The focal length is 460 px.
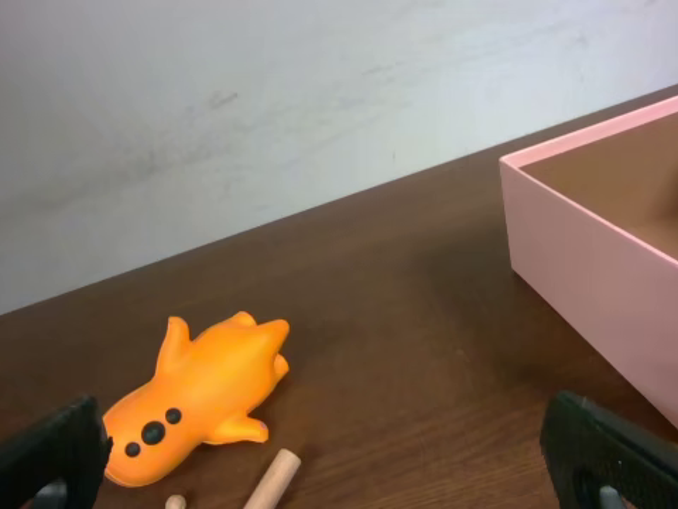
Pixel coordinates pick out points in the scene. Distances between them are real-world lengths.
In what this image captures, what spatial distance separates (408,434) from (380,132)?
1.368ft

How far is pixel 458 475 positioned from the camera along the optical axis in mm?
256

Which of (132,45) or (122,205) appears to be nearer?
(132,45)

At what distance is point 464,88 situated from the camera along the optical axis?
0.59m

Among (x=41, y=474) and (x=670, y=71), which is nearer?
(x=41, y=474)

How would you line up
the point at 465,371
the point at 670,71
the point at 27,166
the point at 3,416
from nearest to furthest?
the point at 465,371 → the point at 3,416 → the point at 27,166 → the point at 670,71

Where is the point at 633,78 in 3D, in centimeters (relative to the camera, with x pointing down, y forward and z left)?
(-23.7, 62.1, -39.6)

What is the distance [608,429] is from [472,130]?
594 mm

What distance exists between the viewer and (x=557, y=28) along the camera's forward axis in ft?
1.89

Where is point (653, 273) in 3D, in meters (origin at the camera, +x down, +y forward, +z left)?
(0.009, 0.225, -0.153)

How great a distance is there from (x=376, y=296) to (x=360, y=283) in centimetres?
3.0

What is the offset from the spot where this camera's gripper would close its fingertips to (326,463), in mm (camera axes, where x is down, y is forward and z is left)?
(97, 192, 5)

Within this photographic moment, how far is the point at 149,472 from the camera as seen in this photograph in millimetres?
285

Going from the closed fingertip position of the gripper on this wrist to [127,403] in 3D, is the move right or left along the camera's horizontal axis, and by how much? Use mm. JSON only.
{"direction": "left", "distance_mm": 135}

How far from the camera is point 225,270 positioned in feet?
1.81

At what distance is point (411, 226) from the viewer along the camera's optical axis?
20.09 inches

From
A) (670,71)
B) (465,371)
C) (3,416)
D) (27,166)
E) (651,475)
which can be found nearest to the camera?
(651,475)

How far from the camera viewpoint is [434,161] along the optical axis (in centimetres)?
63.3

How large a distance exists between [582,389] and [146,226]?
54.4 centimetres

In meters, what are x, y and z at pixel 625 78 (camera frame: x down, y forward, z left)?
(-0.236, 0.619, -0.383)

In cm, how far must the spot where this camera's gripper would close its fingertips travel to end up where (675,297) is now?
20.2

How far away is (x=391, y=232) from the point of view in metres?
0.51

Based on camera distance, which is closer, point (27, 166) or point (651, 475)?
point (651, 475)

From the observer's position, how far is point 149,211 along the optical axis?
60.6 cm

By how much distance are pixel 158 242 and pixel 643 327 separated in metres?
0.56

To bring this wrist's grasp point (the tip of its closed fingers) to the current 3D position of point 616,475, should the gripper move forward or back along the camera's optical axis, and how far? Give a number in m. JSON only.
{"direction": "back", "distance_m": 0.021}

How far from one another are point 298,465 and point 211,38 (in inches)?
18.38
